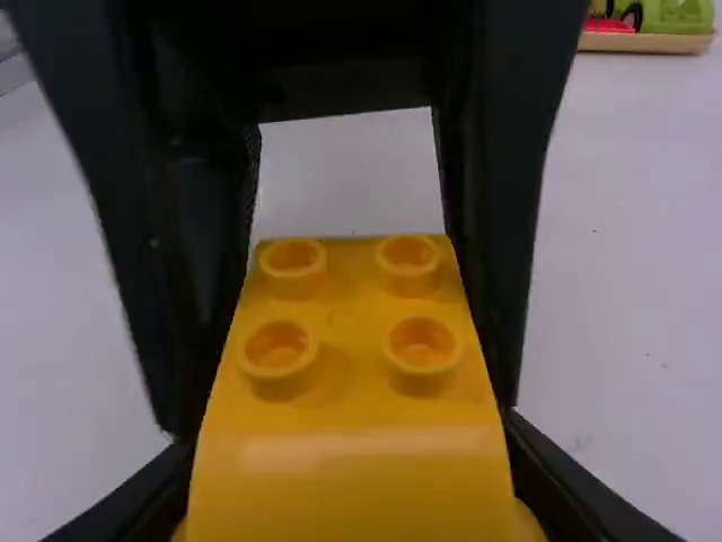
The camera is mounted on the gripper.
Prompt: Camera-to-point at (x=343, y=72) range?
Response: 10.6 centimetres

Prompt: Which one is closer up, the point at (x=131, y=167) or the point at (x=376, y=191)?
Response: The point at (x=131, y=167)

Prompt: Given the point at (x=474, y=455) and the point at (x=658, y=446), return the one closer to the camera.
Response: The point at (x=474, y=455)

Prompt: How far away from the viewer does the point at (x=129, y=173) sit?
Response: 6.1 centimetres

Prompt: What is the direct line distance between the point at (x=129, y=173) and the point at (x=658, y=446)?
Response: 12.7 centimetres

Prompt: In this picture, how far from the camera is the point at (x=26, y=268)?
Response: 15.2 centimetres

